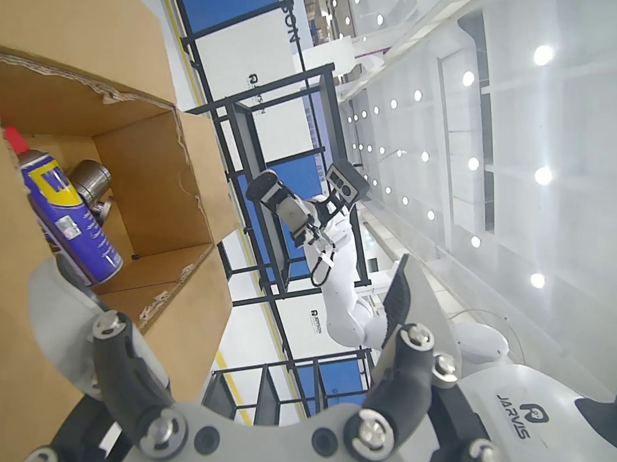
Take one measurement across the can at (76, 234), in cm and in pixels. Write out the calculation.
True size ≈ 16.5 cm
Edge pixels: (22, 153), (106, 280)
Size in pixels = √((106 − 22)² + (280 − 153)²) = 152 px
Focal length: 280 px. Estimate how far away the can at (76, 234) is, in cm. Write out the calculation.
Depth = focal length × true size ÷ size in pixels = 280 × 16.5 ÷ 152 = 30.4 cm
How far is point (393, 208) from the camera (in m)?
6.824
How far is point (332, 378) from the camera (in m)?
3.615
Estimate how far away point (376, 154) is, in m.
6.820
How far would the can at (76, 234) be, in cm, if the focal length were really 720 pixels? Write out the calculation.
Depth = focal length × true size ÷ size in pixels = 720 × 16.5 ÷ 152 = 78.2 cm
